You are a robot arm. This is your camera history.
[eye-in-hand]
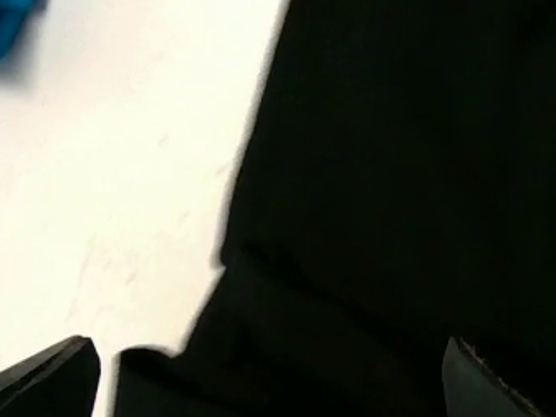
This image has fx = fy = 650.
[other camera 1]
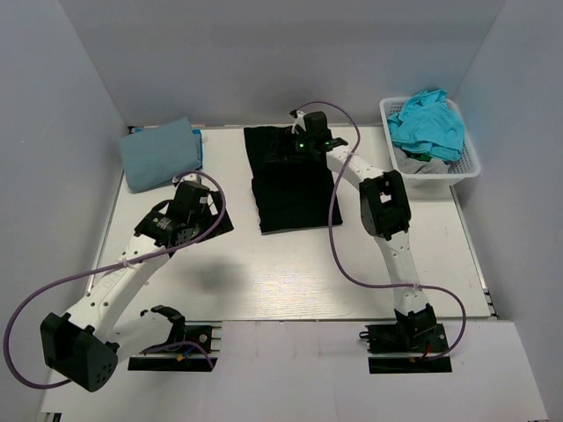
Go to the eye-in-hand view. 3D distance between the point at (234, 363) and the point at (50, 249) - 139 mm.
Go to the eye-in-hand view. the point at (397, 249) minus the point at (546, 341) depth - 31 mm.
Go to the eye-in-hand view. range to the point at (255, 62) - 242 mm.
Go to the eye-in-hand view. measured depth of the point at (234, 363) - 217 mm.
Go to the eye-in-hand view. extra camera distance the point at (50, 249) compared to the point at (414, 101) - 126 mm.
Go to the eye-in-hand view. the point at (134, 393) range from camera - 227 mm.
